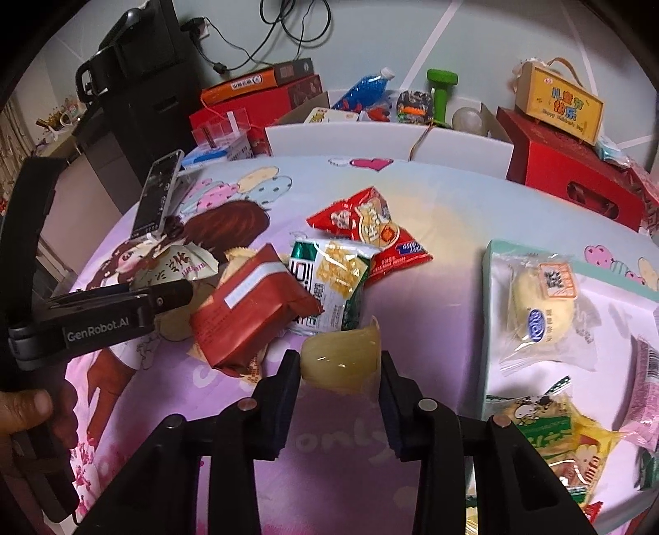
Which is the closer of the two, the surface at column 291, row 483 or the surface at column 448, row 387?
the surface at column 291, row 483
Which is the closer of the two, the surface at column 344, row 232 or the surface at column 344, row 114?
the surface at column 344, row 232
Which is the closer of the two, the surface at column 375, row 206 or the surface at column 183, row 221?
the surface at column 375, row 206
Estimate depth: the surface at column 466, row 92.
approx. 40.4cm
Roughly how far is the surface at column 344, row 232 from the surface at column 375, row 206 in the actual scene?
approx. 3.1cm
